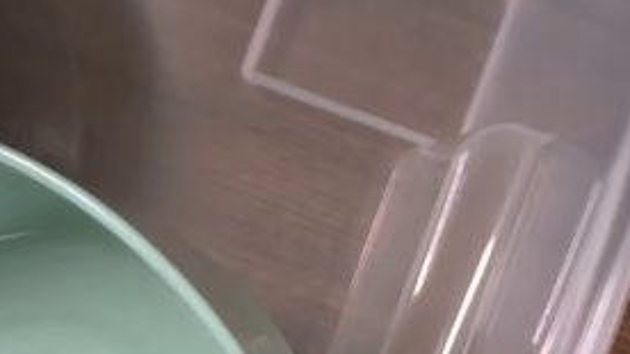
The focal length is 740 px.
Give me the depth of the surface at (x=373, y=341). 240 mm
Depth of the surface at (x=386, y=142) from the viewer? 245 mm
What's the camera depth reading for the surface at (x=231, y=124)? 247 mm
